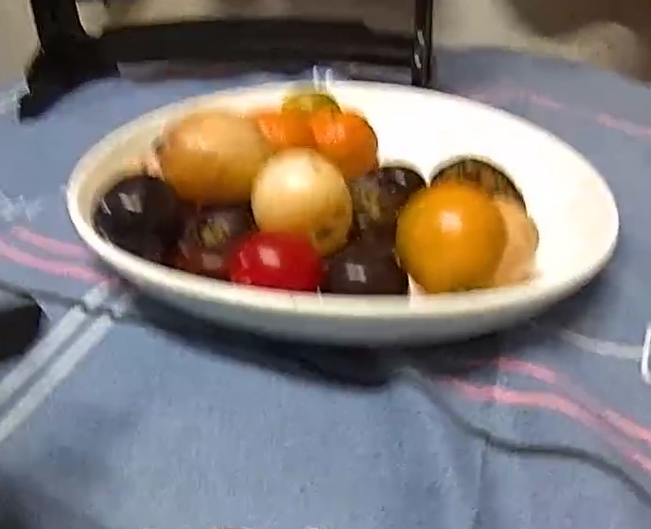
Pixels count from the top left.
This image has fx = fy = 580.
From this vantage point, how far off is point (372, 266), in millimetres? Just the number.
195
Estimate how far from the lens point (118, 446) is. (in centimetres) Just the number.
16.6
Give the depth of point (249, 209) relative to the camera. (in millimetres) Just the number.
236
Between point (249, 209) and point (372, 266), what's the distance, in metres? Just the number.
0.066
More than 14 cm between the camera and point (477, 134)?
yep
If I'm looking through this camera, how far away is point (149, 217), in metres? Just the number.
0.202
